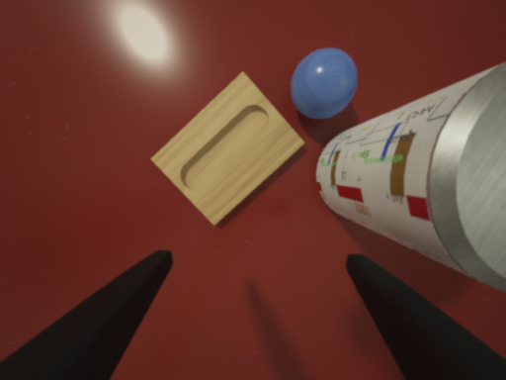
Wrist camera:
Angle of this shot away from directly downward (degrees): 5
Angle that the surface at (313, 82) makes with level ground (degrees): 36
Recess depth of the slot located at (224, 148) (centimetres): 0.5
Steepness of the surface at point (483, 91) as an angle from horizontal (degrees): 45
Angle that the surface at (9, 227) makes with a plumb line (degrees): 90
